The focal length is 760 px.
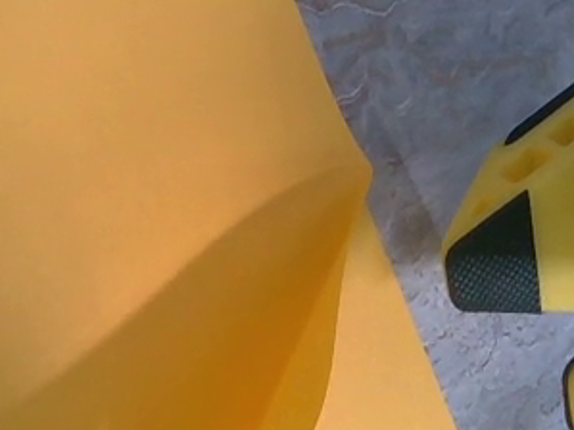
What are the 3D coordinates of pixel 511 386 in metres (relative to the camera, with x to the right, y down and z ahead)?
(0.061, 0.047, 0.206)

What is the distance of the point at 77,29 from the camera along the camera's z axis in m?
0.121

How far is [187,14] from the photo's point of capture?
0.137 meters

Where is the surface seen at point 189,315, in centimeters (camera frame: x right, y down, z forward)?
(-1.7, 1.8, 13.2)

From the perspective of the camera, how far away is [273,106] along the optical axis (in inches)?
5.92

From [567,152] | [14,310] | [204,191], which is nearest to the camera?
[14,310]

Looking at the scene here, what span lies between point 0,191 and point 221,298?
0.045 meters

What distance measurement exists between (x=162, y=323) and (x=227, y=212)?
0.98 inches

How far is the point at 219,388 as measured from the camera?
0.135 metres

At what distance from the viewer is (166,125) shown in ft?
0.432

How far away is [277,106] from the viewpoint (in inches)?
5.96

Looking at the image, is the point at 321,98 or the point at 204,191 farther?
the point at 321,98

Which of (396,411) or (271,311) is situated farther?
(396,411)

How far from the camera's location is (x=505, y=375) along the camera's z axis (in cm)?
20.4

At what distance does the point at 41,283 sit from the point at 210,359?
1.39 inches

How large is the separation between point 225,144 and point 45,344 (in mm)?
50

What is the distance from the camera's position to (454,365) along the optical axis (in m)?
0.187

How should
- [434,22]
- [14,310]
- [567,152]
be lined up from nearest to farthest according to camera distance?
[14,310] → [567,152] → [434,22]

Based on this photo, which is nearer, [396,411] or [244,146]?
[244,146]

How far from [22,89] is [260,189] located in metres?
0.050

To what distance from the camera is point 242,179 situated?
143mm

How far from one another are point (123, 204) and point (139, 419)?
0.036m

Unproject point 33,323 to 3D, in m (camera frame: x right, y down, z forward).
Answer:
(-0.038, 0.016, 0.111)
